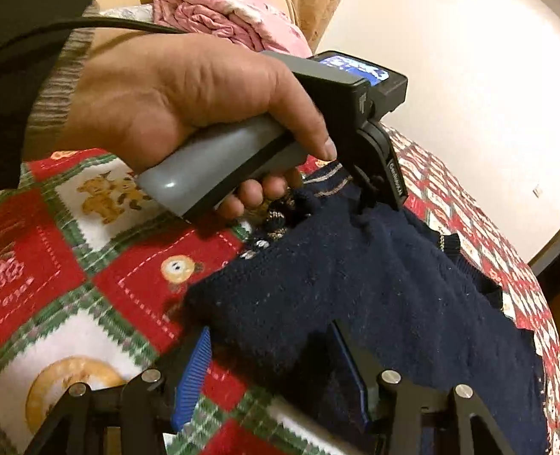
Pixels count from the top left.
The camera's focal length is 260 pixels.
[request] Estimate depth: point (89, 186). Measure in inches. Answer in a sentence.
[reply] In camera coordinates, point (89, 186) has a depth of 5.6 inches.
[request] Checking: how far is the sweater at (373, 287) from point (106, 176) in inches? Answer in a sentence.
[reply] The vector from the sweater at (373, 287) to point (106, 176) has a length of 7.9 inches.
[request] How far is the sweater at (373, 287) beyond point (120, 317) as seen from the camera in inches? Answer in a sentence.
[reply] Compared with point (120, 317), the sweater at (373, 287) is farther from the lens by 2.4 inches.
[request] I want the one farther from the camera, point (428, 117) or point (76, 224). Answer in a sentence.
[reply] Between point (428, 117) and point (76, 224), the more distant from the lens is point (428, 117).
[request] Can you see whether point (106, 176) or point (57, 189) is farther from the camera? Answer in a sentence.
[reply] Seen from the camera, of point (106, 176) and point (57, 189) the further one is point (106, 176).
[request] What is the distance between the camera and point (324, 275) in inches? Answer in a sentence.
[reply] The distance from the camera to point (324, 275) comes out to 5.7 inches.
